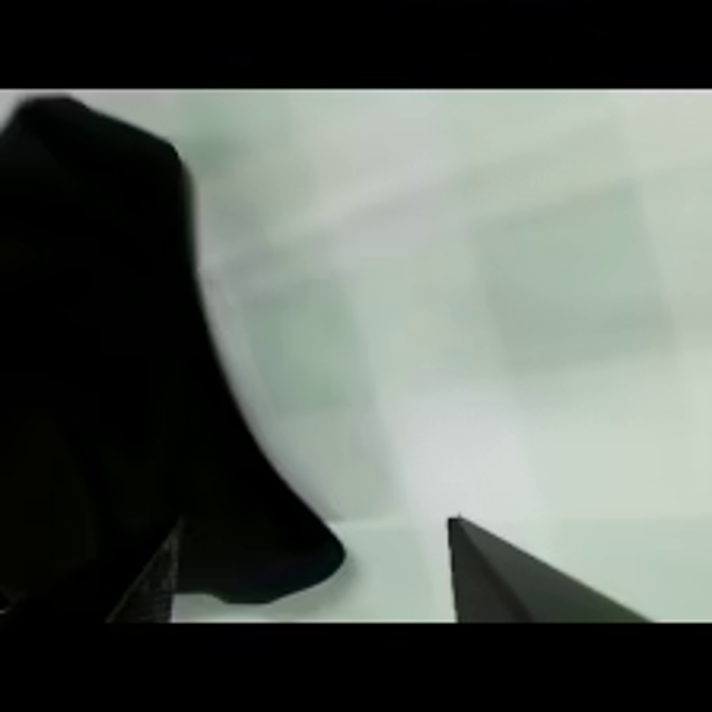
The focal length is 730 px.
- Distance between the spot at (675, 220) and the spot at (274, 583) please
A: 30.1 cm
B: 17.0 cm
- B
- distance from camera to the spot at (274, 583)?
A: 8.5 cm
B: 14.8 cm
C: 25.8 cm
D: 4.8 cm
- C
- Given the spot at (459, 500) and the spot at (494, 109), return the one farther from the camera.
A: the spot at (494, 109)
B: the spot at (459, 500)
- B
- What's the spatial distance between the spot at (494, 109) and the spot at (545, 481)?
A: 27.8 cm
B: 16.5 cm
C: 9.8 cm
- C
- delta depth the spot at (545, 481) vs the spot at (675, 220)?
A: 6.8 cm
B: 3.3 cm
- B
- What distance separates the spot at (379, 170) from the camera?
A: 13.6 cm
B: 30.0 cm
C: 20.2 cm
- C
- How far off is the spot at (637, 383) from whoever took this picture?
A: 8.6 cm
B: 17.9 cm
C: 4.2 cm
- B
